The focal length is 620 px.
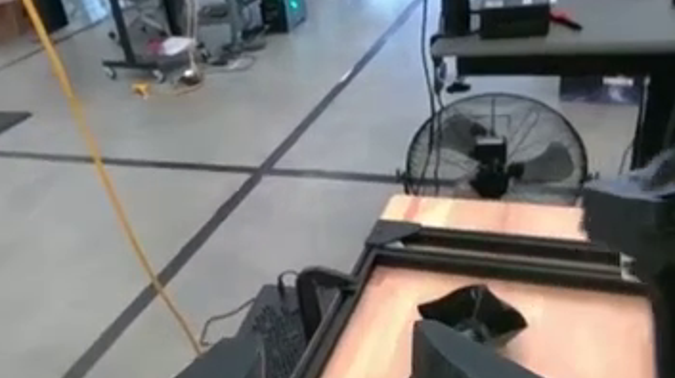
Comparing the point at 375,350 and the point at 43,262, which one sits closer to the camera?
the point at 375,350

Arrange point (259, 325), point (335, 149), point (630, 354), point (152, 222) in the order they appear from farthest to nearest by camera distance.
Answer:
1. point (335, 149)
2. point (152, 222)
3. point (259, 325)
4. point (630, 354)

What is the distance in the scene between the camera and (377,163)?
2.95 m

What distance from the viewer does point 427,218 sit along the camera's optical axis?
881 mm

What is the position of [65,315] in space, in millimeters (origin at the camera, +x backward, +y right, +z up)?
(-2151, -996, -464)

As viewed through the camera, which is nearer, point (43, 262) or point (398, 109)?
point (43, 262)

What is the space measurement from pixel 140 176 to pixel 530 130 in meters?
1.97

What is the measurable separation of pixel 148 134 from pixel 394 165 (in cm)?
154.7

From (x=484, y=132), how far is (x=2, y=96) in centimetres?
400.5

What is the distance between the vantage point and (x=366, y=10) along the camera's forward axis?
5389mm

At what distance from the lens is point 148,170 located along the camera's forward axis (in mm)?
3168

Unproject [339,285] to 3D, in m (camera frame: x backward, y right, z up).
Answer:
(-0.736, 0.000, -0.115)

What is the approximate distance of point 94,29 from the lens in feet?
19.24

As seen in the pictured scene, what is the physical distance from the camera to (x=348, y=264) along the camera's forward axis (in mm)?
2267

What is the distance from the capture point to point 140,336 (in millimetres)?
2018

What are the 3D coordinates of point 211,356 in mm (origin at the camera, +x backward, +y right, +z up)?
(-88, -19, -24)

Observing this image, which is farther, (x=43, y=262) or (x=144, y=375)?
(x=43, y=262)

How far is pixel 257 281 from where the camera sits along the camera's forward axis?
7.327ft

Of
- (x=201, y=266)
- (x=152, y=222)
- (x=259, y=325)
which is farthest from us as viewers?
(x=152, y=222)

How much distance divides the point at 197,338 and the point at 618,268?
5.002 feet

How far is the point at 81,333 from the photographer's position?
2.06m

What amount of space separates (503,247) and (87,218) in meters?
2.42

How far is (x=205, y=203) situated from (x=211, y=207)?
5.5 cm
